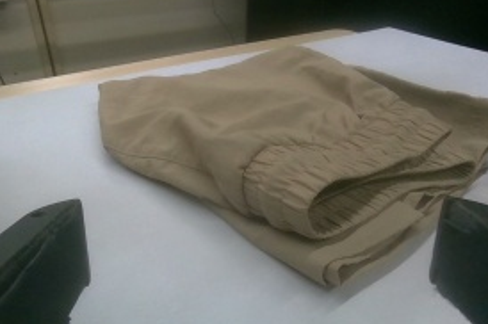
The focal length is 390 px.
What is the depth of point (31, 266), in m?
0.068
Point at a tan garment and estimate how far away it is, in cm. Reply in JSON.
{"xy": [321, 150], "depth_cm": 23.1}
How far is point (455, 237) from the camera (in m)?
0.084
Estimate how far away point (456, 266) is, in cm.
8.4
